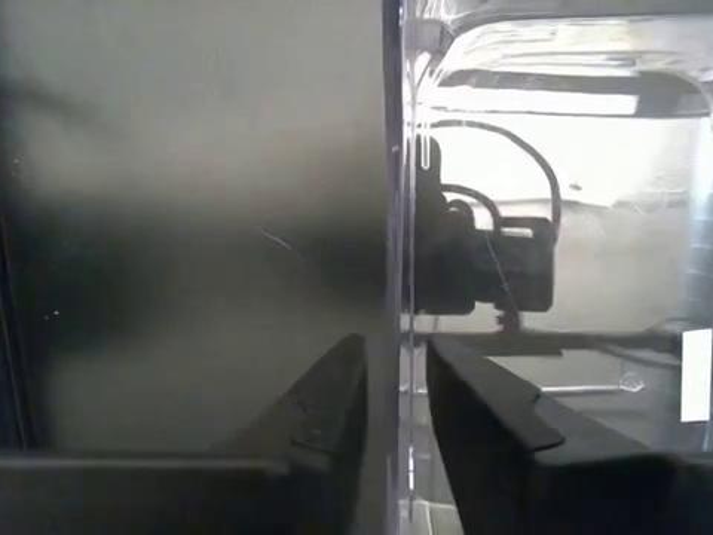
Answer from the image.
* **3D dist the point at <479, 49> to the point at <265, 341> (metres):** 0.120
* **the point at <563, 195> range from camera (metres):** 0.157
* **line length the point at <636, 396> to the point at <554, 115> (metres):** 0.100
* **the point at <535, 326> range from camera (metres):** 0.165
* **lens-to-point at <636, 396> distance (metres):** 0.167
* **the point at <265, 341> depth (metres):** 0.172
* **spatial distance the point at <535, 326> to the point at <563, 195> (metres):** 0.044
